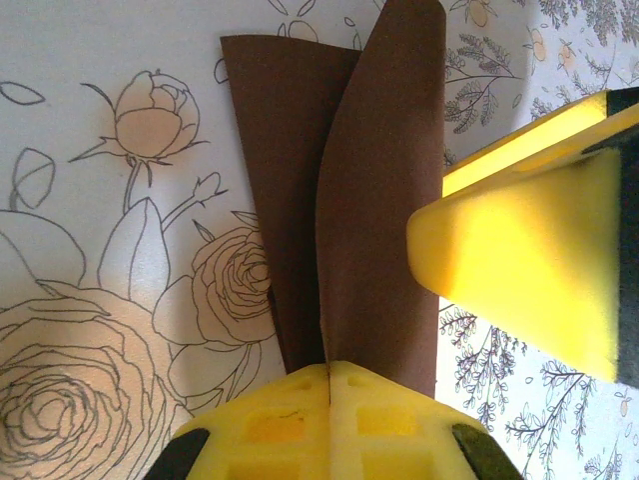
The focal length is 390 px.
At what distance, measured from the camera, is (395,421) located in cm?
7.2

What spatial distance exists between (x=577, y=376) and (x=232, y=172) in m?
0.181

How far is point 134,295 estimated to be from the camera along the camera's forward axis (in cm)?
7.4

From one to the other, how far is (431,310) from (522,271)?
5.0cm

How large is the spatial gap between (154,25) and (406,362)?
3.93 inches

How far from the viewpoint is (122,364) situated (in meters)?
0.072

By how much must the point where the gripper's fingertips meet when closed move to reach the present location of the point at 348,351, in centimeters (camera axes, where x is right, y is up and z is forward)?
(0.5, 0.7, 0.3)

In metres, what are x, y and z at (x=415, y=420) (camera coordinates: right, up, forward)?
(0.016, -0.031, 0.067)

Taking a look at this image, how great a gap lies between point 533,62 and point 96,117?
0.593 feet

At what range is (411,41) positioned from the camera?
0.116 meters

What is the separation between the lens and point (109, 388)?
7.1 cm

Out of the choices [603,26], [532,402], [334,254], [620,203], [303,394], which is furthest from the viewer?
[603,26]

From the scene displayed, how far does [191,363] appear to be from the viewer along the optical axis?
0.260 ft

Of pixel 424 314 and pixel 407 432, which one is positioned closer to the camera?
pixel 407 432

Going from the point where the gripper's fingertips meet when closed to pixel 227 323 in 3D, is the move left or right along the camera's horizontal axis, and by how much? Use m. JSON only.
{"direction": "left", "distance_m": 0.023}

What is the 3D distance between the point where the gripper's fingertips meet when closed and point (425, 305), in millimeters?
35

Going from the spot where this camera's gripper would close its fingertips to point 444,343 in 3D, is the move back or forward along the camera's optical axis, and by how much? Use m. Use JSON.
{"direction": "forward", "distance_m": 0.031}

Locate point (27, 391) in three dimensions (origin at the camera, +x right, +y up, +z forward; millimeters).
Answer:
(-49, -25, 64)

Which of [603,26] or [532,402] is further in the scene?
[603,26]

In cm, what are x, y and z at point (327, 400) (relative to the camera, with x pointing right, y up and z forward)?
(0.1, -3.0, 7.3)

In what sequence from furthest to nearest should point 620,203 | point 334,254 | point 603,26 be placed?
point 603,26
point 334,254
point 620,203

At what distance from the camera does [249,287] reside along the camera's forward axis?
88mm

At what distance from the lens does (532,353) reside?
6.11 inches

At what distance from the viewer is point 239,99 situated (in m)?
0.089

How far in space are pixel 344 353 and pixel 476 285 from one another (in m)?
0.039

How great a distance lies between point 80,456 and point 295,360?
45 millimetres

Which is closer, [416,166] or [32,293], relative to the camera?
[32,293]
